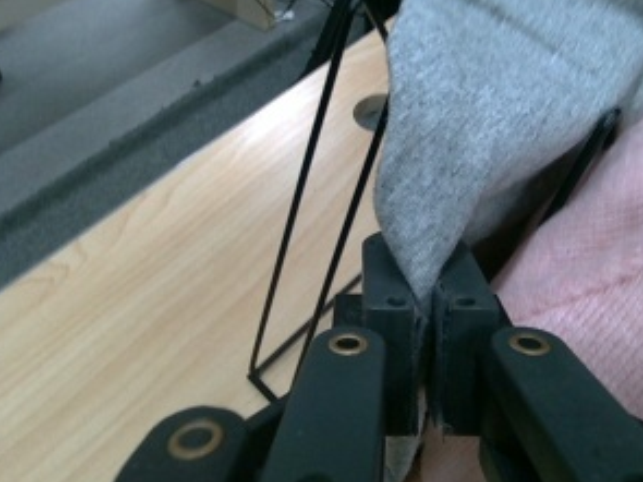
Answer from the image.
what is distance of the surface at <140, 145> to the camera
Approximately 128.3 cm.
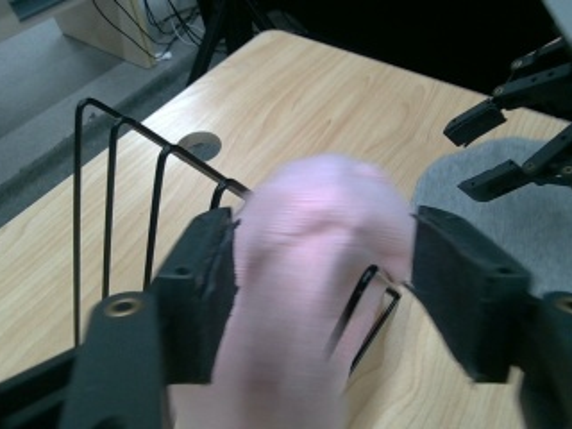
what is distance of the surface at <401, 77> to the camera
Approximately 48.1 cm.
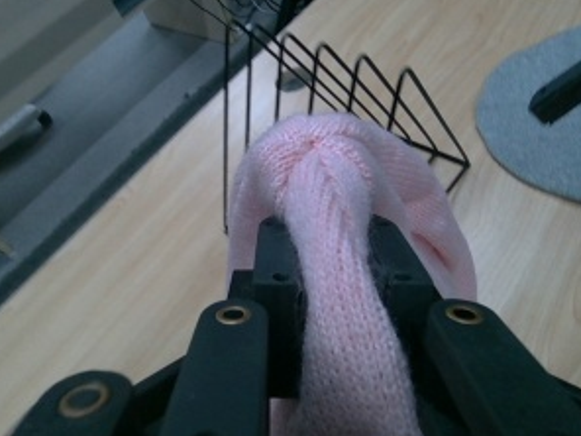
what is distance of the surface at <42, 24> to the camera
Approximately 120.5 cm.
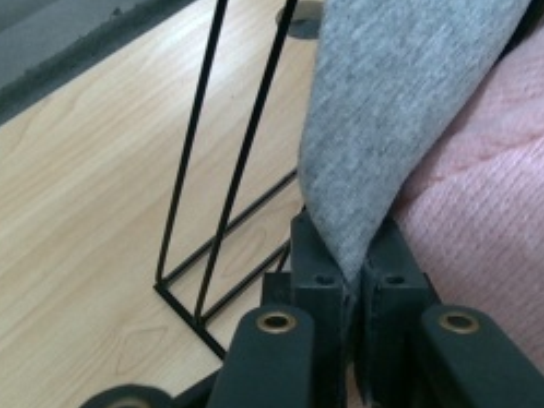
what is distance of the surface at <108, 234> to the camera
Approximately 26.8 cm.
